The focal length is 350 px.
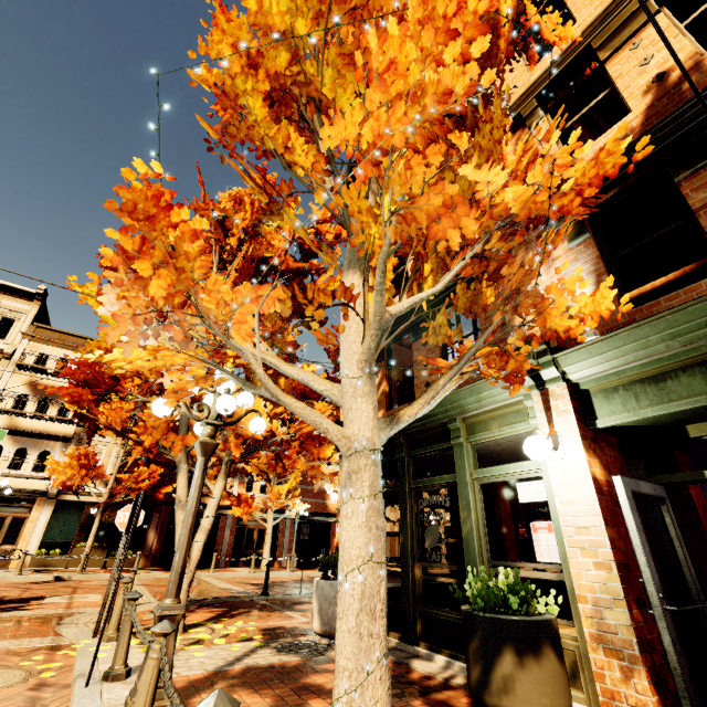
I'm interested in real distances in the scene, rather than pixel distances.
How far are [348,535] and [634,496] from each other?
4.34 metres

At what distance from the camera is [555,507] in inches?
177

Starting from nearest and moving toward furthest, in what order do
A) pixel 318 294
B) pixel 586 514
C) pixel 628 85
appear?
pixel 318 294
pixel 586 514
pixel 628 85

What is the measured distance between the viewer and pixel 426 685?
14.5ft

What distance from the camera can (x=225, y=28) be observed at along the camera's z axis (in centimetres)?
303

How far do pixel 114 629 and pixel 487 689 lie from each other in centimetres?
577

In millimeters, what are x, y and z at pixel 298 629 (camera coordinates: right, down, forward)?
(-1080, 5446, 6984)

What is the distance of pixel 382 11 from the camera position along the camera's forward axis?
2910mm

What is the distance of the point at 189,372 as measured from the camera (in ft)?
9.28

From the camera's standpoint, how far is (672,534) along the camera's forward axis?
428 cm

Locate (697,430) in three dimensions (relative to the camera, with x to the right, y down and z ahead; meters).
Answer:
(4.18, 0.93, 4.30)

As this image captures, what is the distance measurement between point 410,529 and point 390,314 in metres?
5.28

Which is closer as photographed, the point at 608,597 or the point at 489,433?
the point at 608,597

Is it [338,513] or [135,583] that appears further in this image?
[135,583]

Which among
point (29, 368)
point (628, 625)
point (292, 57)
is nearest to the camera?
point (292, 57)

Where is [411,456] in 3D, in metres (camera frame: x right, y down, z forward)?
(1.16, 2.07, 7.09)

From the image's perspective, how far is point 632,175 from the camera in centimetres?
488

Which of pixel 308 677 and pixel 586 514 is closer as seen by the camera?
pixel 586 514

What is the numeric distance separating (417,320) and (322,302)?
5698 millimetres

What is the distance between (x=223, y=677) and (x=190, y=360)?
423cm

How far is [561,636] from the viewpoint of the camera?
4.11m

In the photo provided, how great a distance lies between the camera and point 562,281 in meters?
2.80

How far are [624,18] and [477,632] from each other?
899 centimetres
